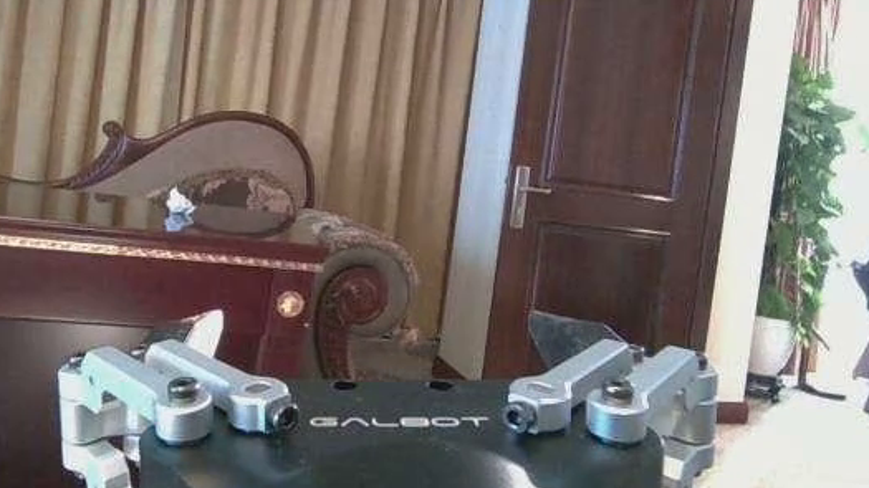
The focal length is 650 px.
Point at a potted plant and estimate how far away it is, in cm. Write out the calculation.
Location: (800, 252)
Opposite edges: (787, 361), (820, 75)
Size in pixels = √((820 − 787)² + (361 − 75)²) = 288 px
Physical size ≈ 140.9 cm
Depth = focal length × physical size ÷ size in pixels = 650 × 140.9 ÷ 288 = 318.0 cm
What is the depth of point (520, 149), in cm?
247.5
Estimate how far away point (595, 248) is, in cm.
250.0
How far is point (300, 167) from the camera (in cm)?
264.1
